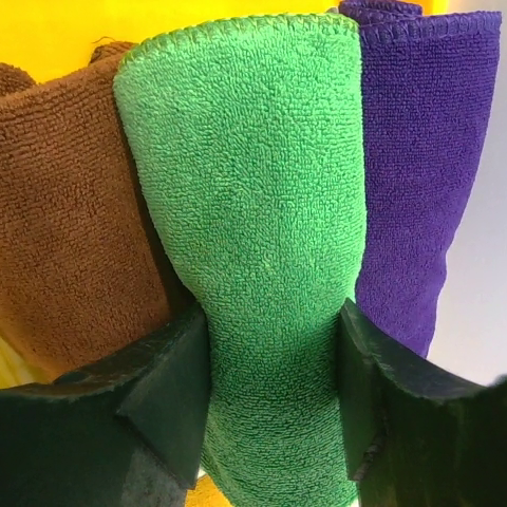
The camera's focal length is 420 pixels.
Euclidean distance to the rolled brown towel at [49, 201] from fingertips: 3.1 inches
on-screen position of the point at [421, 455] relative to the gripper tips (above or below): below
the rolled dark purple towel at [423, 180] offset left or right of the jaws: right by 2.1 inches
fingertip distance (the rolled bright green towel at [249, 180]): 2.4 inches
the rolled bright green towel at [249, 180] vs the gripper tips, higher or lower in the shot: higher
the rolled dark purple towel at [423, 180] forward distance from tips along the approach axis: 1.3 inches
